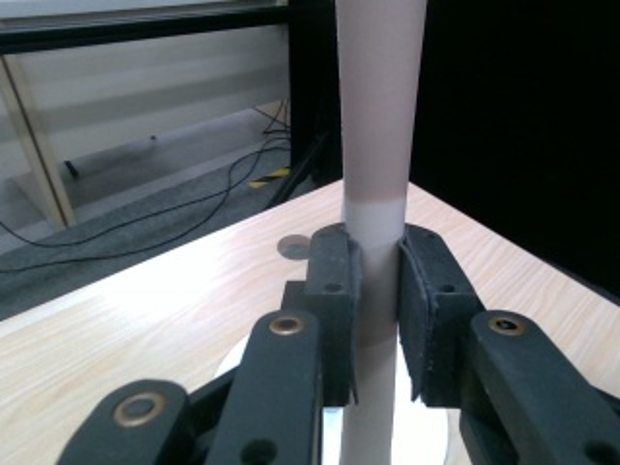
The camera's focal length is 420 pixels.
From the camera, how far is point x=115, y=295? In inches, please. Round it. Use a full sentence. Relative to the camera, point x=115, y=295 sits at a depth of 18 inches.
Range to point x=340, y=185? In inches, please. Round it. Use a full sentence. Along the camera's viewing axis, point x=340, y=185 is 26 inches out.
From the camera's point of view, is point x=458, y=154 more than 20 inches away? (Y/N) Y.
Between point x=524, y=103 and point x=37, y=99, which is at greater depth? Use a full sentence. In terms of distance to the camera, between point x=524, y=103 and point x=37, y=99 the larger belongs to point x=37, y=99.
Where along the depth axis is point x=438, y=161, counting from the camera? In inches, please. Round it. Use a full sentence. Point x=438, y=161 sits 45 inches from the camera.
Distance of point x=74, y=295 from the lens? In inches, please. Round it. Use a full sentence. The camera sees point x=74, y=295 at a depth of 18 inches.
